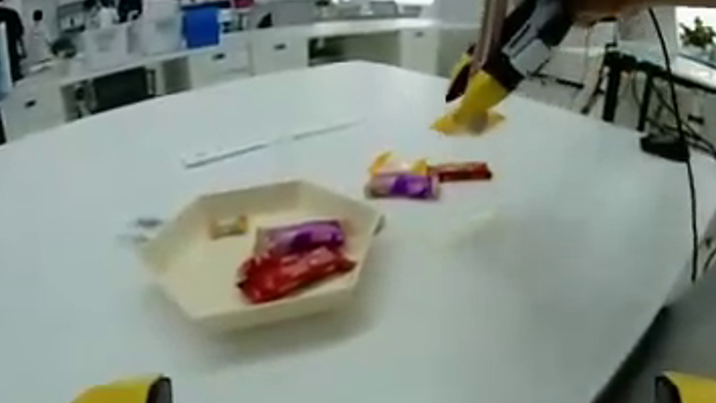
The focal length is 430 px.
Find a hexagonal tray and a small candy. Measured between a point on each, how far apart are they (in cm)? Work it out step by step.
Hexagonal tray: pixel (192, 266), depth ≈ 34.0 cm
Small candy: pixel (287, 240), depth ≈ 35.9 cm
Gap across the image ≈ 9.0 cm
Depth gap = 35.9 − 34.0 = 1.9 cm
Total distance = √(gap across the image² + depth gap²) = √(9.0² + 1.9²) = 9.2 cm
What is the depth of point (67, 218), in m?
0.411
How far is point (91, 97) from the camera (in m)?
2.367
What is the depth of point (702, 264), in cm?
39.2
